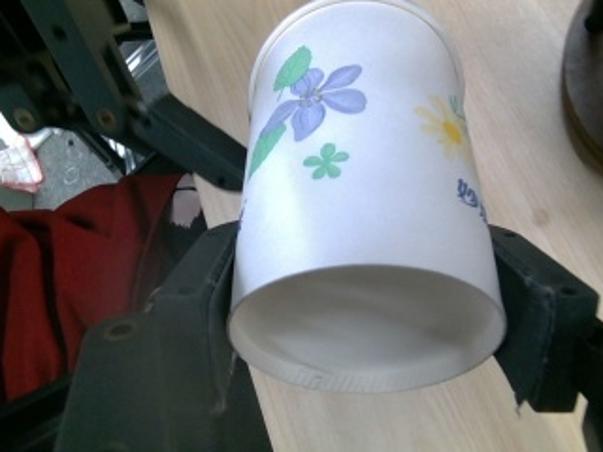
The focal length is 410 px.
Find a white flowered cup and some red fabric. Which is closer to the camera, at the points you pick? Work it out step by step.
White flowered cup: pixel (368, 309), depth ≈ 7.0 cm
Red fabric: pixel (32, 272), depth ≈ 31.2 cm
Depths: 7.0 < 31.2
Answer: white flowered cup
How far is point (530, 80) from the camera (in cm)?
16.1
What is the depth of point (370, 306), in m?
0.07
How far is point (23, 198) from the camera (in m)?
1.42
